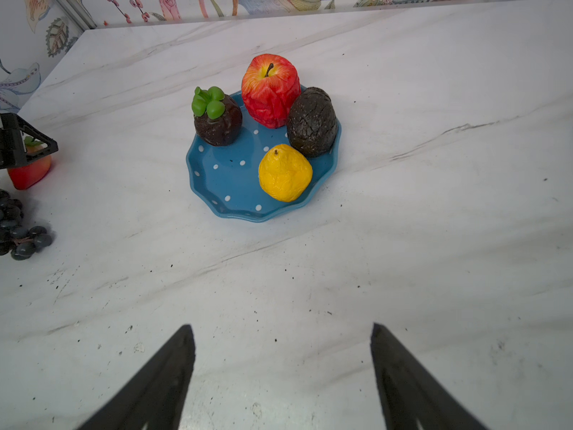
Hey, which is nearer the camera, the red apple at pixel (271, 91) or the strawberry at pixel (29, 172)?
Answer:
Should be the red apple.
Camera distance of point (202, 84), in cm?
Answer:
Roughly 40.2 cm.
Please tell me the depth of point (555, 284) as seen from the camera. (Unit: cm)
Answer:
The depth is 20.9 cm.
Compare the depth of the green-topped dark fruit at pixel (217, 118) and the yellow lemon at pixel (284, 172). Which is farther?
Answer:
The green-topped dark fruit, I'd say.
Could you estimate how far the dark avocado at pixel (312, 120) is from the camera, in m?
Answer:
0.244 m, roughly.
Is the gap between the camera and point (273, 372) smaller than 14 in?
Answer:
Yes.
